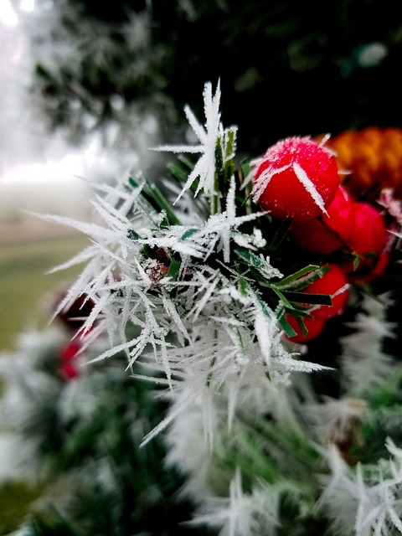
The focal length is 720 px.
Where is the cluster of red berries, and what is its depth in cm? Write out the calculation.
Location: (321, 221)
Endpoints: (289, 137), (344, 306)
Size in pixels = √((344 − 289)² + (306 − 137)²) = 178 px
Real size ≈ 3.7 cm
Depth = focal length × real size ÷ size in pixels = 720 × 3.7 ÷ 178 = 15.0 cm
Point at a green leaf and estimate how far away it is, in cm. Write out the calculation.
Location: (308, 297)
Endpoints: (272, 287), (332, 301)
Size in pixels = √((332 − 272)² + (301 − 287)²) = 62 px
Real size ≈ 1.2 cm
Depth = focal length × real size ÷ size in pixels = 720 × 1.2 ÷ 62 = 13.9 cm
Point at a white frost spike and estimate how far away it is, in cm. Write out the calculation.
Location: (309, 186)
Endpoints: (294, 162), (327, 214)
Size in pixels = √((327 − 294)² + (214 − 162)²) = 62 px
Real size ≈ 1.1 cm
Depth = focal length × real size ÷ size in pixels = 720 × 1.1 ÷ 62 = 12.8 cm
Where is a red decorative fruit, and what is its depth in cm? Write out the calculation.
Location: (296, 179)
Endpoints: (262, 208), (329, 152)
Size in pixels = √((329 − 262)² + (208 − 152)²) = 87 px
Real size ≈ 1.7 cm
Depth = focal length × real size ÷ size in pixels = 720 × 1.7 ÷ 87 = 14.1 cm
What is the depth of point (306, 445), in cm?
19.6
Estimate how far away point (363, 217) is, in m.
0.160
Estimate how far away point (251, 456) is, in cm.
19.8
